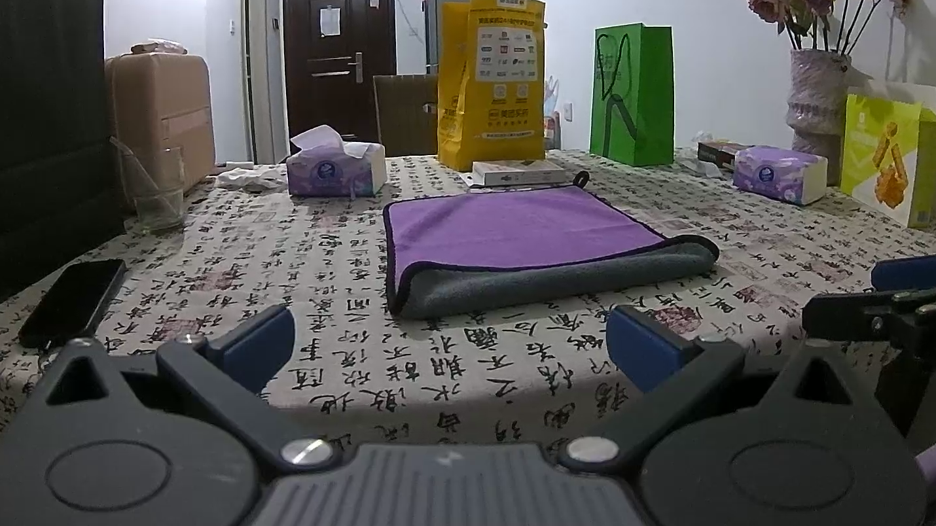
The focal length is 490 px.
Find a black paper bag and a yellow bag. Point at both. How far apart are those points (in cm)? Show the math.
Black paper bag: pixel (41, 197), depth: about 39.2 cm
Yellow bag: pixel (492, 59), depth: about 80.8 cm
Offset across the image: about 56.5 cm
Depth offset = 80.8 - 39.2 = 41.6 cm
Total distance = sqrt(offset across the image^2 + depth offset^2) = sqrt(56.5^2 + 41.6^2) = 70.2 cm
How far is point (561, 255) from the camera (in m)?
0.465
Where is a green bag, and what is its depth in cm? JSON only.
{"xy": [634, 112], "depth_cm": 86.6}
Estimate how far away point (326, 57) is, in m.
4.859
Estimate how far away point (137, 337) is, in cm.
30.6
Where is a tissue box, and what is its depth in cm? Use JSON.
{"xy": [779, 174], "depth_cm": 60.9}
